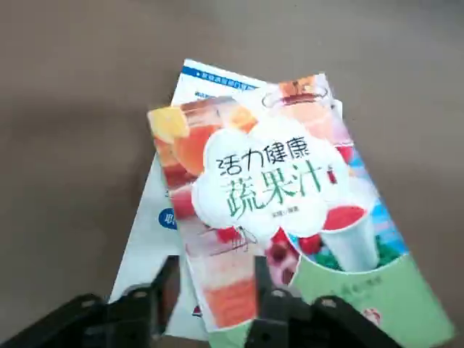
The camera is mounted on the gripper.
Q: how far ahead of the gripper tips is the fruit-juice paperback at <250, 189> along its axis
A: Around 9.8 cm.
Q: Sideways and up-down adjustment to point the claw at the fruit-juice paperback at <250, 189>?
A: 2.2 cm to the right and 2.8 cm up.
Q: Is the white book at <146, 239> found on the right side of the jaws from the camera's view?
A: Nope.
Q: In gripper-forward terms, how far away is the white book at <146, 239> from the tips?
A: Around 6.9 cm.
